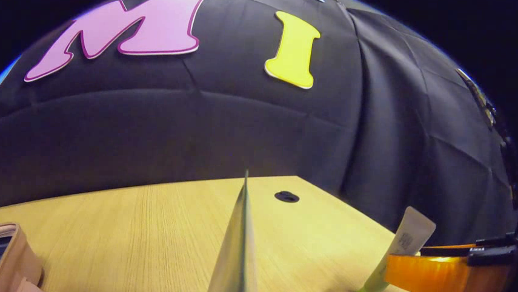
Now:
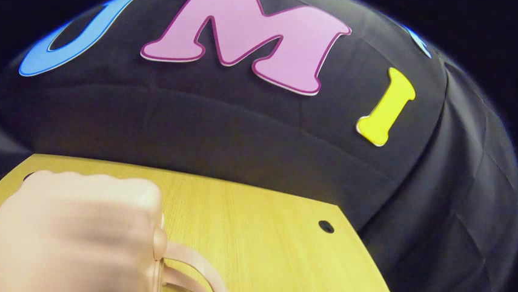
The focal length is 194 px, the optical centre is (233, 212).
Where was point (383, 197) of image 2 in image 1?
[343, 149]
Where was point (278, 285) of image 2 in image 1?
out of view
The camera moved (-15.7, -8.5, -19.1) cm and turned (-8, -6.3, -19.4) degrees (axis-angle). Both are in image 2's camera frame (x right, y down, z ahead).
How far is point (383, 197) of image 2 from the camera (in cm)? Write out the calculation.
Same point in image 1: (343, 149)
Lens distortion: too large to triangulate
Depth: about 65.2 cm
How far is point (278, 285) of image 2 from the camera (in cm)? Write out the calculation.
Same point in image 1: out of view, so can't triangulate
Depth: about 35.1 cm
